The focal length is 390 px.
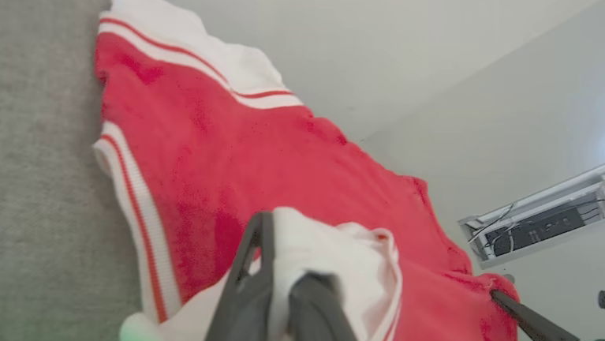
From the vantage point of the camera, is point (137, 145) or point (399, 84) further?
point (399, 84)

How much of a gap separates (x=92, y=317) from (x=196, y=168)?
0.09m

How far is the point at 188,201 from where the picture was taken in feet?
0.63

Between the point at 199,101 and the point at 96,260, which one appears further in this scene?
the point at 199,101

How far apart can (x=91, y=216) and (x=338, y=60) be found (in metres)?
0.47

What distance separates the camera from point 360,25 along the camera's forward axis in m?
0.52

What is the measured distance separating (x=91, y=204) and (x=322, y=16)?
40.8 centimetres

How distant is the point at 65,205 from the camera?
0.493 feet

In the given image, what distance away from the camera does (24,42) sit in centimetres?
17.8

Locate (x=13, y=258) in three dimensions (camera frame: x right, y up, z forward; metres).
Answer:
(-0.099, -0.030, 0.126)

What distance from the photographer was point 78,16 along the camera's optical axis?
21.7 cm

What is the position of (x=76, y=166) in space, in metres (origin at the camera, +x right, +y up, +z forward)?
(-0.099, 0.002, 0.163)

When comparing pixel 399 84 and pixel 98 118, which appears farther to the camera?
pixel 399 84

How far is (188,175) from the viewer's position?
20.2 cm

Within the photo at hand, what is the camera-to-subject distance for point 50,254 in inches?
5.35

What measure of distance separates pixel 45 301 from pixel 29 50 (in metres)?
0.12

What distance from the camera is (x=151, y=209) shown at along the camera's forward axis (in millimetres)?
173

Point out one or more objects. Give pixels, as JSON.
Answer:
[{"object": "sleeve", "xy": [340, 262]}]
